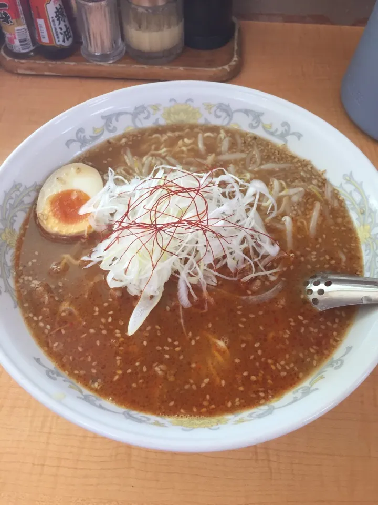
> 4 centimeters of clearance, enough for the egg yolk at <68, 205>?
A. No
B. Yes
B
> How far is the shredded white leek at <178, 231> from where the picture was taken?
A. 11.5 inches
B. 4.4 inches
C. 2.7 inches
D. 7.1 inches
A
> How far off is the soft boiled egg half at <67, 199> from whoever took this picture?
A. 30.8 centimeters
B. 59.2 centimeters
A
